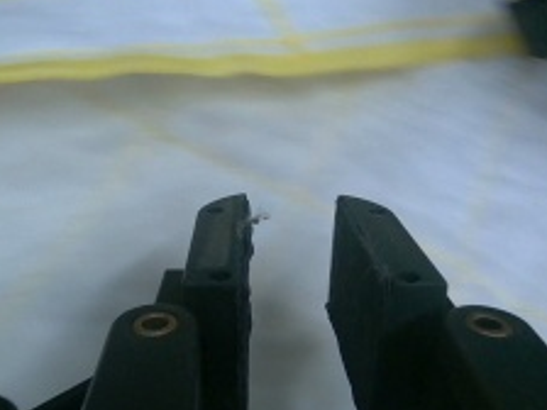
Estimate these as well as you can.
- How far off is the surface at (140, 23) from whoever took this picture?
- 0.170 m
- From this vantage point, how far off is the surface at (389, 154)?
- 0.158 m
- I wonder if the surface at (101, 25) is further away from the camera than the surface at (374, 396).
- Yep
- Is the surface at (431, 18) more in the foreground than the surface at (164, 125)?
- Nope
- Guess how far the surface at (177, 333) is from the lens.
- 0.068 m
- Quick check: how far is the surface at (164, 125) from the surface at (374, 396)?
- 0.101 m
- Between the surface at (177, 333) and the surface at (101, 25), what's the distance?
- 0.130 m
